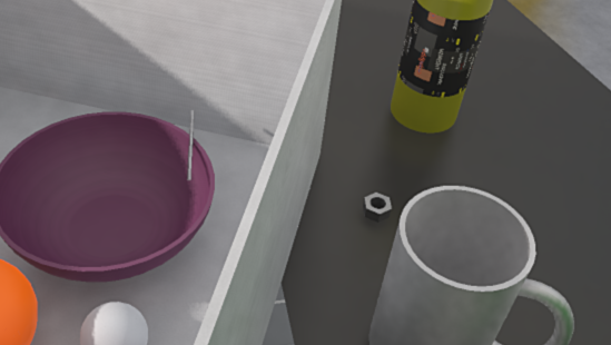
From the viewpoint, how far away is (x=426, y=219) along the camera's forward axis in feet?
1.415

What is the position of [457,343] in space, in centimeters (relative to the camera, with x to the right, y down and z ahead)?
(8.6, 9.6, 40.1)

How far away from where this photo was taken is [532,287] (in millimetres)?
390

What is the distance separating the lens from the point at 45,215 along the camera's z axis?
0.503 m

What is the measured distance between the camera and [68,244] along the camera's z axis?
1.618ft

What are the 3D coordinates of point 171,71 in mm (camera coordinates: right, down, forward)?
(-105, -79, 557)

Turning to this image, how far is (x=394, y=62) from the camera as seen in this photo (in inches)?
27.22

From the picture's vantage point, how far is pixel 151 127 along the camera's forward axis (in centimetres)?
53.1

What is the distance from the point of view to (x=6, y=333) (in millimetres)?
387

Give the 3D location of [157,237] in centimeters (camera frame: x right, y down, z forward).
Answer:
(-10.5, 4.6, 50.4)

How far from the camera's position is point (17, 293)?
1.306 ft

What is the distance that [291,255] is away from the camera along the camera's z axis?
1.685ft
